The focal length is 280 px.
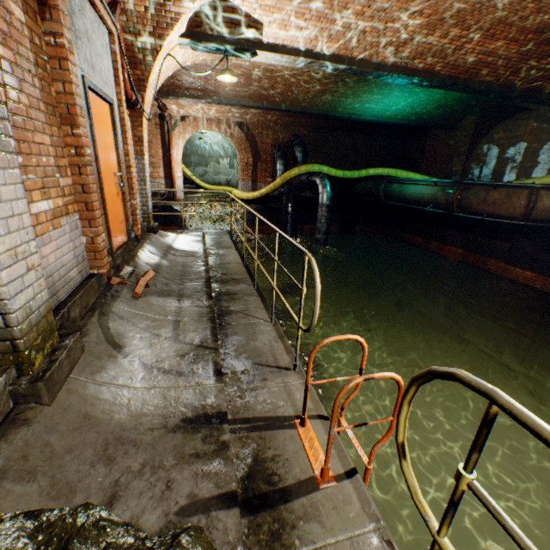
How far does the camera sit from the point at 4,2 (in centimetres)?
203

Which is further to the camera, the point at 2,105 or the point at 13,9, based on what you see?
the point at 13,9

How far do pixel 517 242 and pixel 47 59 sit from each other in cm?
1266

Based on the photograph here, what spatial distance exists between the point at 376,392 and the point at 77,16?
37.6 feet

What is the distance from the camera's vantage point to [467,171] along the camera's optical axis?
1362 centimetres

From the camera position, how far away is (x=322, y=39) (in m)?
5.55

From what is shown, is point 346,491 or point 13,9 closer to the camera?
point 346,491

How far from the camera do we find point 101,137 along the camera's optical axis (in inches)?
150

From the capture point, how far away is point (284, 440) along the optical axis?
215 centimetres

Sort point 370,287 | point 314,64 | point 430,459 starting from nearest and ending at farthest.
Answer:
point 314,64
point 430,459
point 370,287

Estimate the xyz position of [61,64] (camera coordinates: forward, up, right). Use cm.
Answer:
(265, 203, -206)

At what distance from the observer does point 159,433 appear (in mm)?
1987

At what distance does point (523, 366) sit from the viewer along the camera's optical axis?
32.1ft

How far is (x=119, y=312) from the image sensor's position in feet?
10.4

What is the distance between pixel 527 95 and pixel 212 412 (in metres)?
11.0

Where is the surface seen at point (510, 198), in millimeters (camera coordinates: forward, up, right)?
(8312, 2299, 7131)

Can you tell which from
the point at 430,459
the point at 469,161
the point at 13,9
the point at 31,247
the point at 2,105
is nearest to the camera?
the point at 2,105

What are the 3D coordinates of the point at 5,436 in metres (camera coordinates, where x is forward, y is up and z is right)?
(1.57, -0.93, -1.54)

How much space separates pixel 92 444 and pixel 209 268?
13.0ft

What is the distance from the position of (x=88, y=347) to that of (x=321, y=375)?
371 inches

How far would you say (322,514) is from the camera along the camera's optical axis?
5.56 feet

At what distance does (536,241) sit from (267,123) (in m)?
13.0
